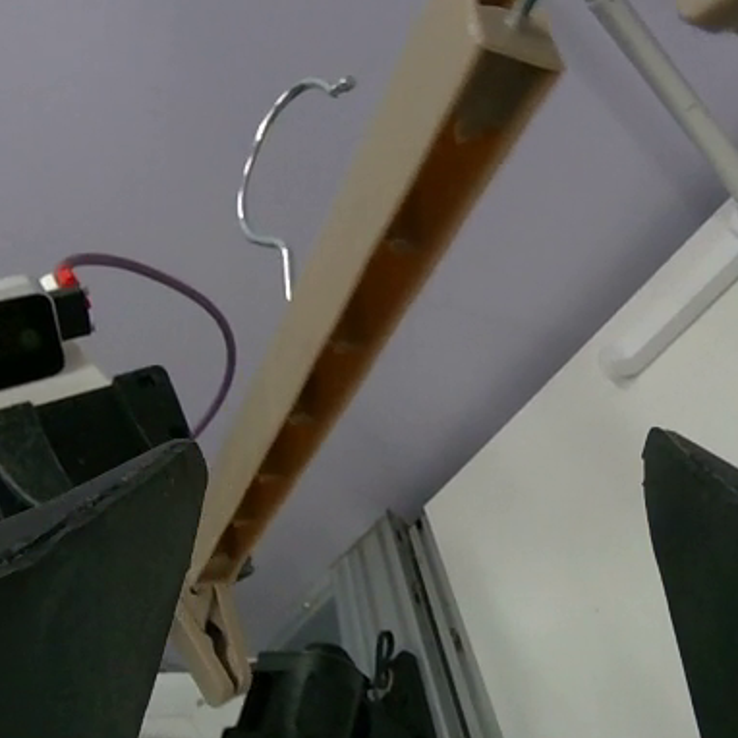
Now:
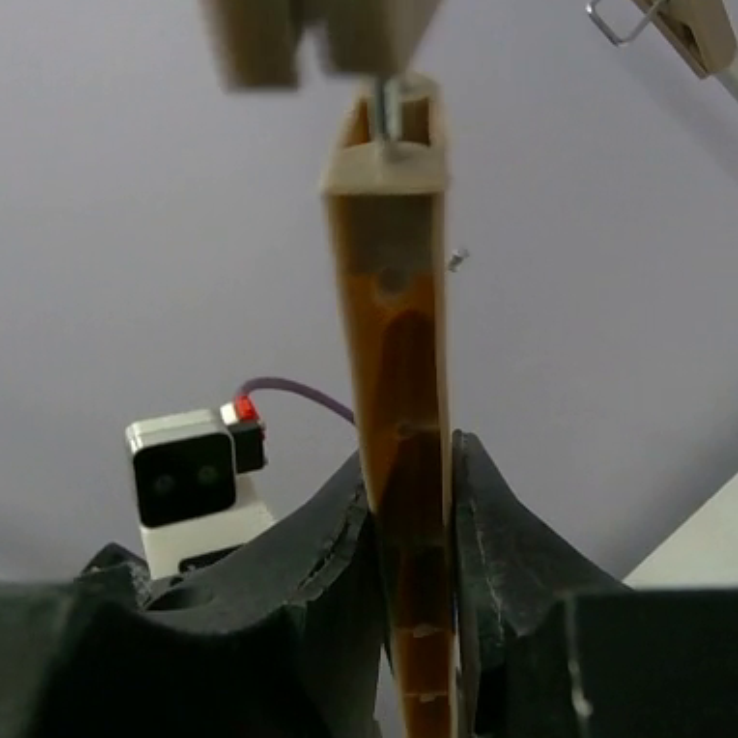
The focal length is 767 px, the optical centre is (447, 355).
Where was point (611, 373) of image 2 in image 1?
[461, 262]
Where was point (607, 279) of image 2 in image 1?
hidden
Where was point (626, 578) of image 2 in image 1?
[477, 453]
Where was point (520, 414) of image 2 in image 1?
hidden
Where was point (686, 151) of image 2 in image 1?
hidden
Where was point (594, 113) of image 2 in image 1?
hidden
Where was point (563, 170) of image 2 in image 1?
hidden
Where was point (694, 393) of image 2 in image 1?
[538, 279]
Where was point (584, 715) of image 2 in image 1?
on the gripper
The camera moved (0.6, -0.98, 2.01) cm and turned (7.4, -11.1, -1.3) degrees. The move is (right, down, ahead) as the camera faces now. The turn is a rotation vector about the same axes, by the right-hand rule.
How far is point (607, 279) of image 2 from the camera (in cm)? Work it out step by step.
Same point in image 1: hidden, so can't triangulate
Estimated depth ≈ 67.0 cm
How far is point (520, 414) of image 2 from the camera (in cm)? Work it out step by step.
Same point in image 1: hidden, so can't triangulate
Estimated depth ≈ 70.1 cm
